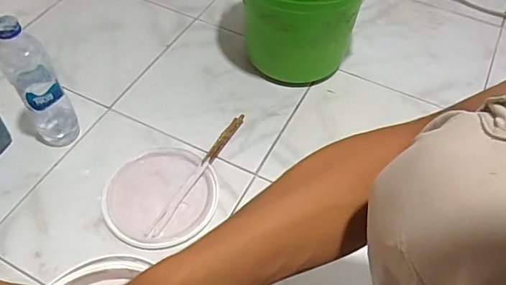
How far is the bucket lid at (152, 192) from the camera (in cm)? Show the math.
Edge pixels: (101, 200), (218, 200)
Actual span ~ 18.1 cm
Span in the image = 218 - 101 = 117 px
Focal length ~ 440 px
Distance = focal length * actual span / span in the image = 440 * 18.1 / 117 = 68.1 cm
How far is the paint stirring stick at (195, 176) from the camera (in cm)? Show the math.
Edge pixels: (241, 114), (150, 238)
Actual span ~ 24.7 cm
Span in the image = sqrt((241 - 150)**2 + (238 - 114)**2) = 154 px
Distance = focal length * actual span / span in the image = 440 * 24.7 / 154 = 70.6 cm
